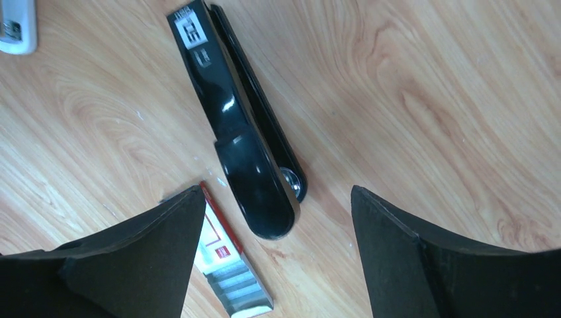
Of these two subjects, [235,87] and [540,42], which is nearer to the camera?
[235,87]

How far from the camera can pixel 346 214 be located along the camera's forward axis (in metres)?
0.222

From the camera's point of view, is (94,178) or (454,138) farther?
(94,178)

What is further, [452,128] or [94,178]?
[94,178]

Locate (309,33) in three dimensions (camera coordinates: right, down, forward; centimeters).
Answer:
(2.2, -8.3, 18.9)

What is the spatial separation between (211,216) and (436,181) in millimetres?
172

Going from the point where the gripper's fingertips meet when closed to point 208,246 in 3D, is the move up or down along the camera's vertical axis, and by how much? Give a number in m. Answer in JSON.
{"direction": "down", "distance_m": 0.053}

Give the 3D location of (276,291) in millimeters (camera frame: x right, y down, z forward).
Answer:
(-1, 117, 248)

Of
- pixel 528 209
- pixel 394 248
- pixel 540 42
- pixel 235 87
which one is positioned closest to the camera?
pixel 394 248

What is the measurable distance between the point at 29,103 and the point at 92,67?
0.206 feet

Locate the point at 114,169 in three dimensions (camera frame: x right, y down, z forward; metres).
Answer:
(-0.133, 0.010, 0.229)

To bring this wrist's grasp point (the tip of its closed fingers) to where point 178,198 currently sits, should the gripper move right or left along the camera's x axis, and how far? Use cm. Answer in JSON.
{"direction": "left", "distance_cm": 3.6}

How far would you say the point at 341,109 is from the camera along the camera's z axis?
20.1 cm

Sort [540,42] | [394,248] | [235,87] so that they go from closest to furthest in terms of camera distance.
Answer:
[394,248] < [235,87] < [540,42]

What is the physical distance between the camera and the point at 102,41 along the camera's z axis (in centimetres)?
20.2

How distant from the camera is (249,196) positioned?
0.499ft

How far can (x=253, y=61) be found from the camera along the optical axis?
19.8 cm

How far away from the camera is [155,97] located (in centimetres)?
21.0

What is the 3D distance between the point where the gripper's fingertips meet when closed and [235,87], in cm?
5.9

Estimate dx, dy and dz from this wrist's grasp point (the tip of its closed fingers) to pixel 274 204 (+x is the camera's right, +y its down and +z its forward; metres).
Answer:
(0.004, 0.007, 0.002)

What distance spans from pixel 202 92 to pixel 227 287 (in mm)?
167

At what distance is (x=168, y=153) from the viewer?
22.1 centimetres

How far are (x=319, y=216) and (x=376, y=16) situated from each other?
0.483ft

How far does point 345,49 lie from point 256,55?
2.38 inches

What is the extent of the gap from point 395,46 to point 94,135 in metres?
0.232

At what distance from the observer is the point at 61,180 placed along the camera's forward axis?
0.235 m

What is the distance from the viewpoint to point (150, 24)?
0.644ft
